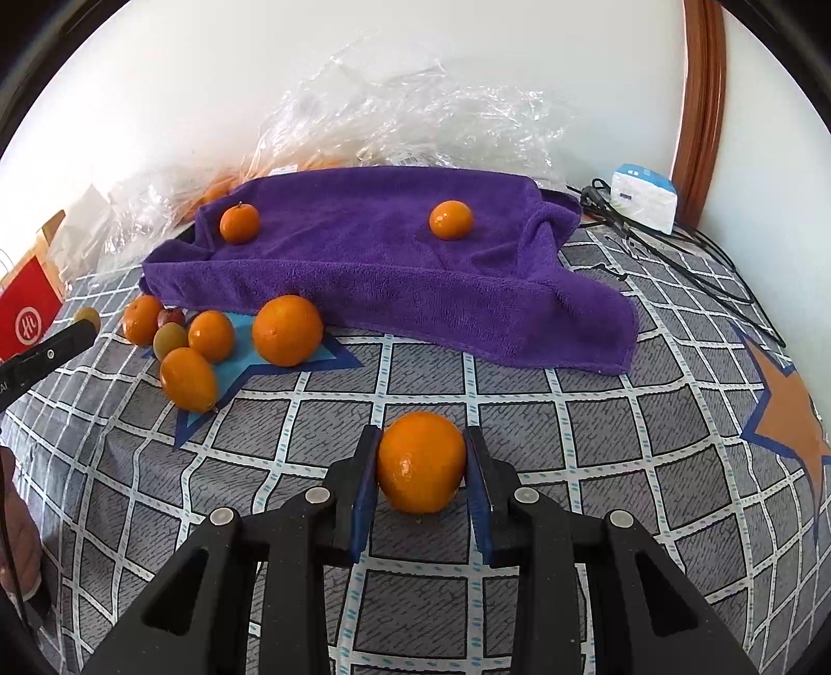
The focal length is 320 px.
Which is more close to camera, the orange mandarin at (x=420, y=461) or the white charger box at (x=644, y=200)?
The nearer one is the orange mandarin.

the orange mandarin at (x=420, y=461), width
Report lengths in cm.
Close to 2.9 cm.

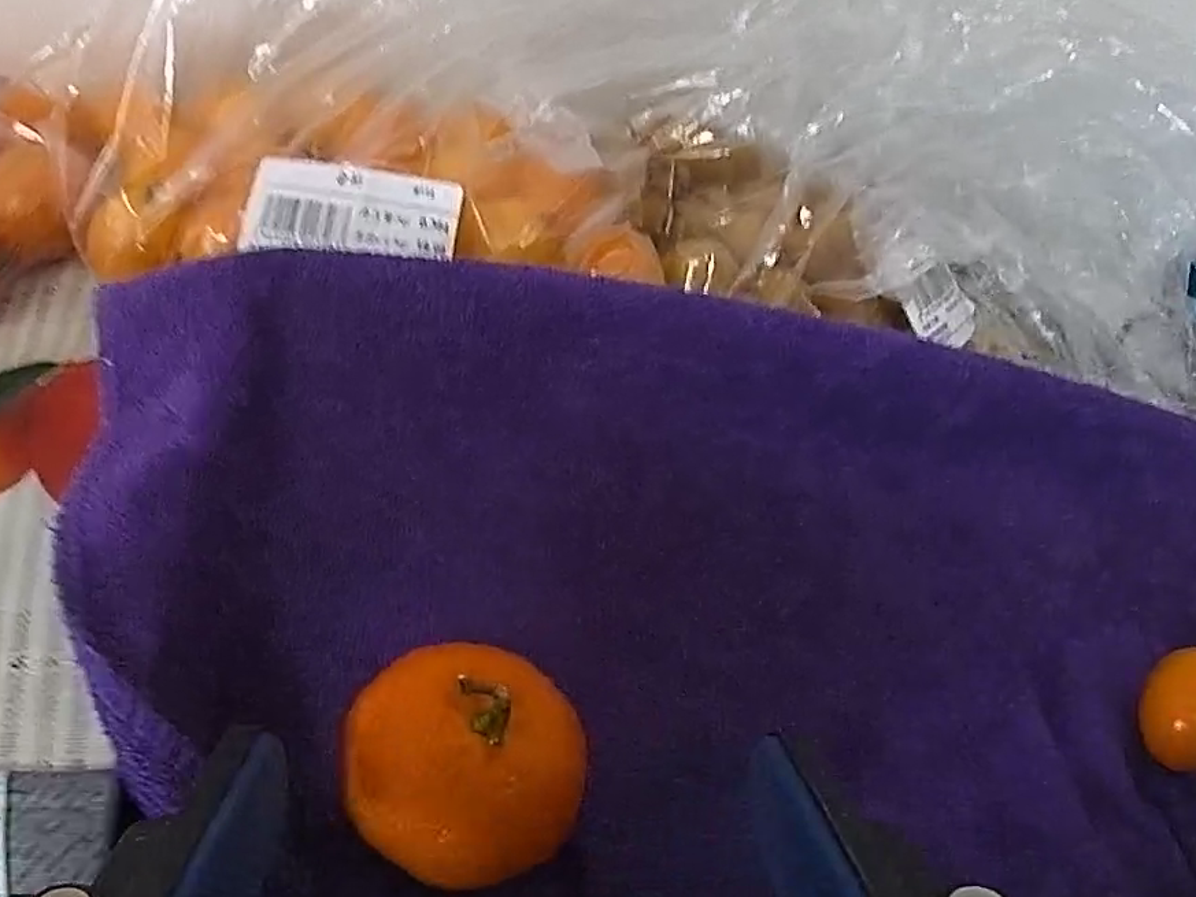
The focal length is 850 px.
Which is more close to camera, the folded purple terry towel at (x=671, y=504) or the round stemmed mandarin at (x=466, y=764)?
The nearer one is the round stemmed mandarin.

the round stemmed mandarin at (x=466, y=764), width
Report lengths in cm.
Close to 4.0 cm.

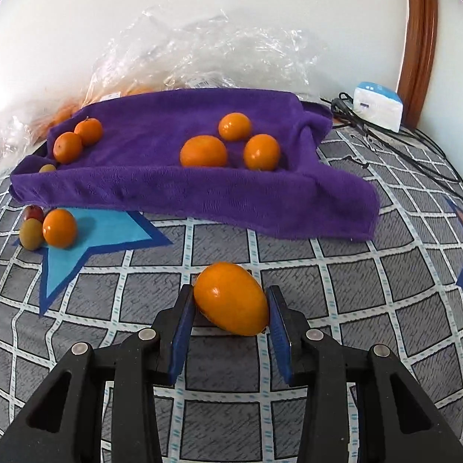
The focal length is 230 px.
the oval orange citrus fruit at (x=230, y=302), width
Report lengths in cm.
Close to 2.9 cm.

